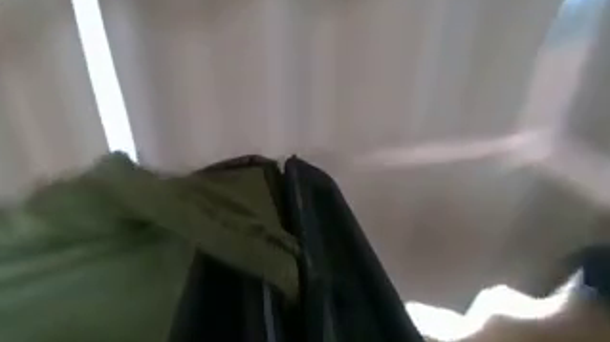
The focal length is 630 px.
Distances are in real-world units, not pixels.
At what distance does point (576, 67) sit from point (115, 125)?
2.036 feet

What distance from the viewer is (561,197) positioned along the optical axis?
1106 mm

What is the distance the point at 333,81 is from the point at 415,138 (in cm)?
17.7

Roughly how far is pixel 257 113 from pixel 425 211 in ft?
1.198

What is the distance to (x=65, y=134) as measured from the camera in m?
0.721

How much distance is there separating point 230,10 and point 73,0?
0.549 ft

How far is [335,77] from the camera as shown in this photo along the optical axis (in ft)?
2.570

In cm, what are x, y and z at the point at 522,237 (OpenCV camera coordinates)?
(38.2, 12.1, 116.0)

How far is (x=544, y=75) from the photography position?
0.896 m

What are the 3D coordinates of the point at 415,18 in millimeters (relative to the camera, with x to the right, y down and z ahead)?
(125, -179, 764)

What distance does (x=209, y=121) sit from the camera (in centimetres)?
76.8

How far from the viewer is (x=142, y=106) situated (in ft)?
2.353

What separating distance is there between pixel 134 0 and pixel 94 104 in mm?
140

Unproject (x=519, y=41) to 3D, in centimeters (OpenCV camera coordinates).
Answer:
(26.7, -16.4, 84.3)

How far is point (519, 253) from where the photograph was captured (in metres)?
1.188

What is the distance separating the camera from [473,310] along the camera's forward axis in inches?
50.72

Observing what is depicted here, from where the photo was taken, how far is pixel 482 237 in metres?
1.120

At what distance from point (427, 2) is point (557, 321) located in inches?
32.34
